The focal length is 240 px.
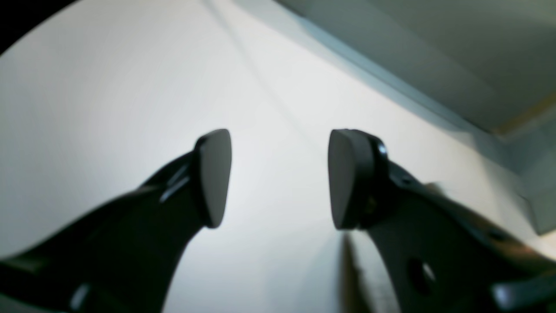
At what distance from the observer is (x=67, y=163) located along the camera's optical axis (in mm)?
224

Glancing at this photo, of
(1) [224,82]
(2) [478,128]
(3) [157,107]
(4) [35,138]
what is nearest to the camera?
(4) [35,138]

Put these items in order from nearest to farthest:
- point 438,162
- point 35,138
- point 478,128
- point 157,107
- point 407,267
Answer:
point 407,267 < point 35,138 < point 157,107 < point 438,162 < point 478,128

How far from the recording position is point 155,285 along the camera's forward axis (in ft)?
0.222

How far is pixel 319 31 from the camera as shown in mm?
582

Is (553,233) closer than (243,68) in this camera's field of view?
No

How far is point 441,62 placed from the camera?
58.8cm

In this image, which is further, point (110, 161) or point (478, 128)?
point (478, 128)

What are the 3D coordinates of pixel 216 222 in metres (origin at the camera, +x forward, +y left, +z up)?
(0.096, 0.027, -0.026)

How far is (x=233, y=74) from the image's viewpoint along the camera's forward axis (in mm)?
382

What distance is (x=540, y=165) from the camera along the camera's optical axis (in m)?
0.589

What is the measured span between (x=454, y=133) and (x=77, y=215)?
743 millimetres

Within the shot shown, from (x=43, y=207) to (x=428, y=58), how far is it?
0.749 meters

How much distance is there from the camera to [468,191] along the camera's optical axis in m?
0.489

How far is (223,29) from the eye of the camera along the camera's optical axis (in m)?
0.435

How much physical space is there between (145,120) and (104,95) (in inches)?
2.14

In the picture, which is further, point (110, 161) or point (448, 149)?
point (448, 149)

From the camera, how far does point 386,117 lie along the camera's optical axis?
0.502 metres

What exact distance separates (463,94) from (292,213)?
0.633m

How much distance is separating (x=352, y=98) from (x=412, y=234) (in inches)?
17.84

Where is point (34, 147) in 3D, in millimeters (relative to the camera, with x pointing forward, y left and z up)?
(220, 236, 11)

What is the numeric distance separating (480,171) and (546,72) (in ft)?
0.925

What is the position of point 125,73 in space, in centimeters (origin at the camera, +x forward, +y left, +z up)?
(30.3, 20.3, 11.1)
